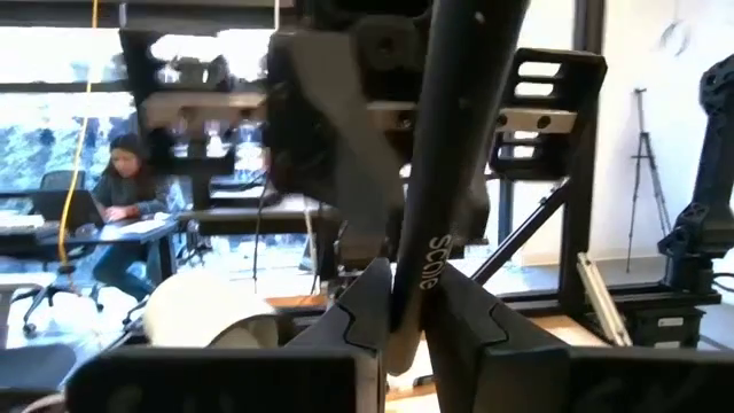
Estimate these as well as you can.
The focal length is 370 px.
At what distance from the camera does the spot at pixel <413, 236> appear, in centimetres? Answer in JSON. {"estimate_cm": 7.1}
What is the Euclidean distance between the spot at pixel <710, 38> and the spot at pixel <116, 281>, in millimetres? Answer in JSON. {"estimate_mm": 4569}
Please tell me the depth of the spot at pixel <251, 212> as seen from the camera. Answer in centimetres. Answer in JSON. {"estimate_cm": 94.1}
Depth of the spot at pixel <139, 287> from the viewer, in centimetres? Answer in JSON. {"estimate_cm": 230.3}
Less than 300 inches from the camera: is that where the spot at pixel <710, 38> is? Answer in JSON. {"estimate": true}
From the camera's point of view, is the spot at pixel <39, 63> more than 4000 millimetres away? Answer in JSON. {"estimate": false}
